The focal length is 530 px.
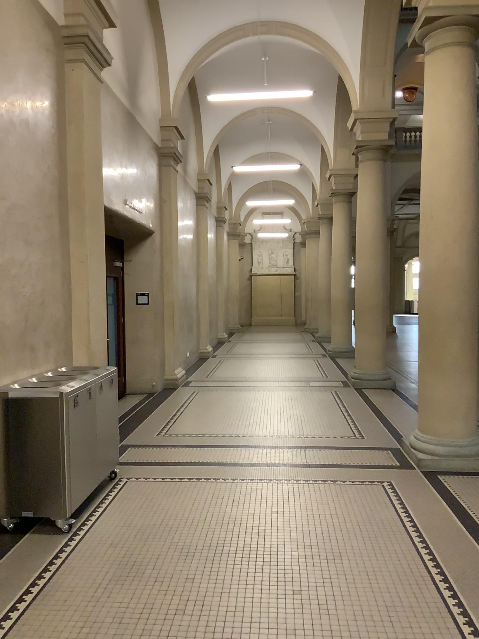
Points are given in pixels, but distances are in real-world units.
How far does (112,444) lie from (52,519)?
86cm

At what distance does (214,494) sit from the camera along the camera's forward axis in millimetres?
4316

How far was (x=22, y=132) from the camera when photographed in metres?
4.17

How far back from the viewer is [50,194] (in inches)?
192

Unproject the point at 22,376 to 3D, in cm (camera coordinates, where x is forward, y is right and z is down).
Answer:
(424, -172, 51)

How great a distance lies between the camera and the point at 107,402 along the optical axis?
439 cm

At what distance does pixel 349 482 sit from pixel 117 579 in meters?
2.20

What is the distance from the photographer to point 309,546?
135 inches

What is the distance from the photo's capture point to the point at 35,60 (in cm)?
439

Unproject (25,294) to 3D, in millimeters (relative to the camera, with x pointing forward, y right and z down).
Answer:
(4289, -1725, -145)

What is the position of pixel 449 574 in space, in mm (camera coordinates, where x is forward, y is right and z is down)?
(3068, 1217, 1511)

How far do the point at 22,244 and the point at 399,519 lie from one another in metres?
3.54

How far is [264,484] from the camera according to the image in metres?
4.52

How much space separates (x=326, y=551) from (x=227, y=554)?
631mm

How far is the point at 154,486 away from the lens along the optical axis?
449 cm

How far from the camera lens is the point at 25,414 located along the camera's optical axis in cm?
372
